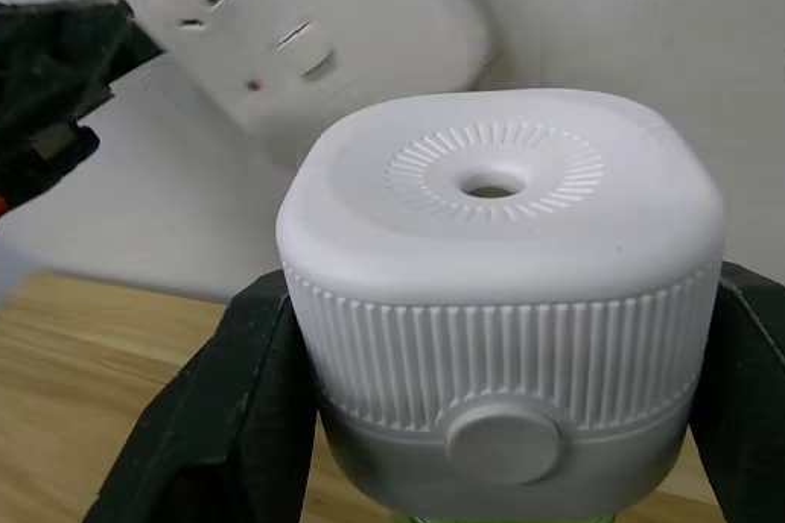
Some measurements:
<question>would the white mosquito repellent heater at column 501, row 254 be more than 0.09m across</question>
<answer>no</answer>
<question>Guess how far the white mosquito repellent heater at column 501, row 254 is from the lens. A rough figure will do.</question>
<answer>6cm</answer>
